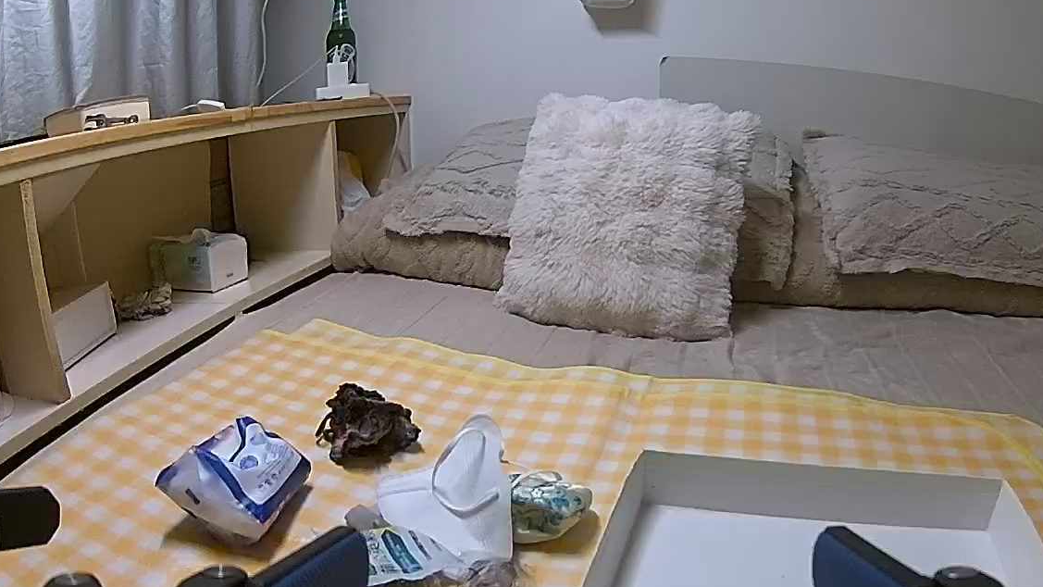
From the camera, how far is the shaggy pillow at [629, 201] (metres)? ~0.96m
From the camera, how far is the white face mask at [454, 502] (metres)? ~0.53m
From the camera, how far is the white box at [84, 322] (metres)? ~0.71m
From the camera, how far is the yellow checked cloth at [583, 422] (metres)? ~0.72m
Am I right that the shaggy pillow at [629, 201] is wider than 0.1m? Yes
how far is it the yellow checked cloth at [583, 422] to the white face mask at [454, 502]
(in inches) ~9in
